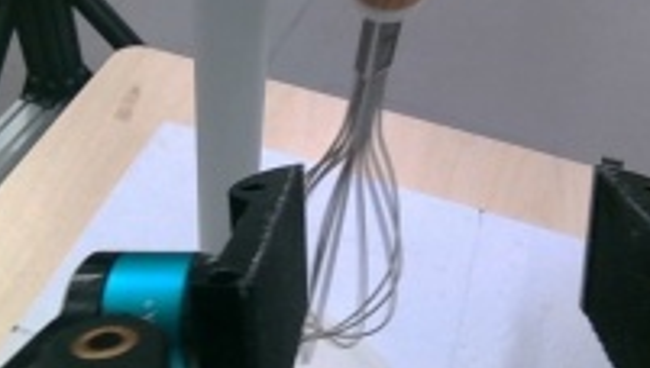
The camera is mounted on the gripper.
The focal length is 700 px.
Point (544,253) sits 0.496 m from the camera.
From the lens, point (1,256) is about 0.469 m away.
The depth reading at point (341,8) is 1.736 m.
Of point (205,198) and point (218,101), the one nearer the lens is point (218,101).
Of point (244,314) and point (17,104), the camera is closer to point (244,314).
